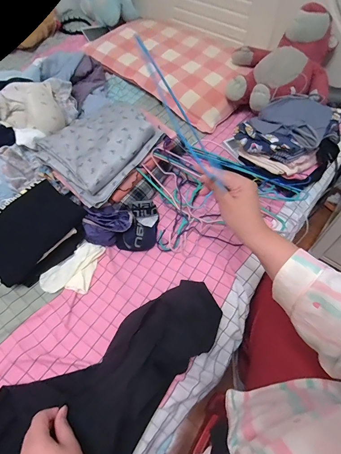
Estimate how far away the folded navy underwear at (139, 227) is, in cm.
72.5
